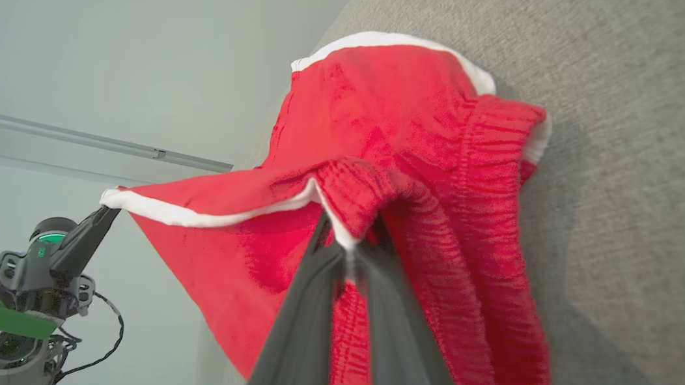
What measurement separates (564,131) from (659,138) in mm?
22

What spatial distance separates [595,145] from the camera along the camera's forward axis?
87mm

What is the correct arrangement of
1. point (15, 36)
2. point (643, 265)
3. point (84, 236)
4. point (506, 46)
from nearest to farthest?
point (643, 265) < point (506, 46) < point (84, 236) < point (15, 36)

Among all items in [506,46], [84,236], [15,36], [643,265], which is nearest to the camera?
[643,265]

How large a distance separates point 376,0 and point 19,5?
2.226 ft

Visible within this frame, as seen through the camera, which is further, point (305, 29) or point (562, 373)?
point (305, 29)

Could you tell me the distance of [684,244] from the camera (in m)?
0.070

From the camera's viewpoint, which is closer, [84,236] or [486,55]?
[486,55]

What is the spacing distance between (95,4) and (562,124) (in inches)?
28.75

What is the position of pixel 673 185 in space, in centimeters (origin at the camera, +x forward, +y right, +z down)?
(7.2, 7.8, -0.2)

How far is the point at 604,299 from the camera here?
0.266ft

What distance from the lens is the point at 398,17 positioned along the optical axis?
193mm

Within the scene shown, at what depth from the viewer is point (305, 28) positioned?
617mm

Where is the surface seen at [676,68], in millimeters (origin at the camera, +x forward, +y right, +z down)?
(75, 82, -31)

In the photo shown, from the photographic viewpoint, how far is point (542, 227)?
0.318 feet

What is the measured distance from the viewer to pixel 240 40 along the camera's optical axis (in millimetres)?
627

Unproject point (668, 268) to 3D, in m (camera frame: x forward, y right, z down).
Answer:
(0.071, 0.075, 0.017)

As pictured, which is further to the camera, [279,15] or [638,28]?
[279,15]

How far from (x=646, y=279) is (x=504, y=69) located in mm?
79

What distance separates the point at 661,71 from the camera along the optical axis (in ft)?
0.252

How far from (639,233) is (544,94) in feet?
0.162

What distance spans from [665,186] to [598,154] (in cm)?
1.7

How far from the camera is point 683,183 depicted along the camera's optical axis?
2.79 inches
